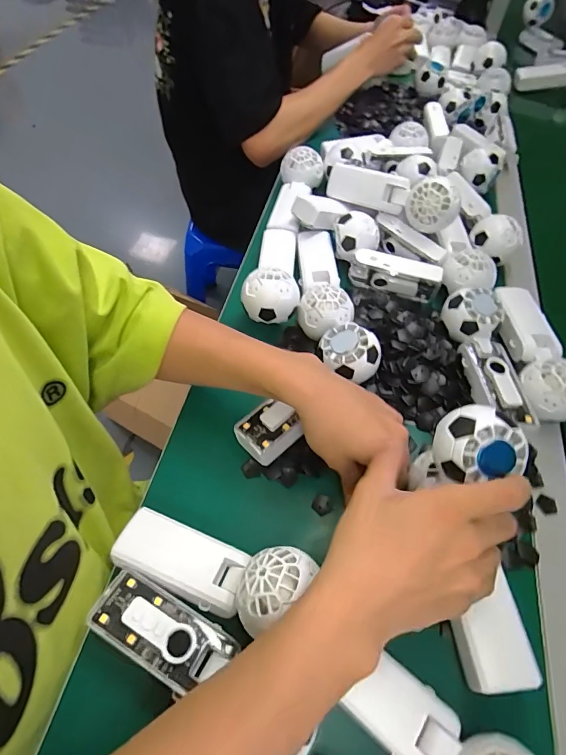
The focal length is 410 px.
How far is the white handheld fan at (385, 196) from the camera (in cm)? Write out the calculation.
Opposite edges: (325, 191), (460, 209)
Physical size ≈ 17.3 cm
Size in the image = √((460 - 325)² + (209 - 191)²) = 136 px
Depth = focal length · physical size / size in the image = 410 · 17.3 / 136 = 52.2 cm
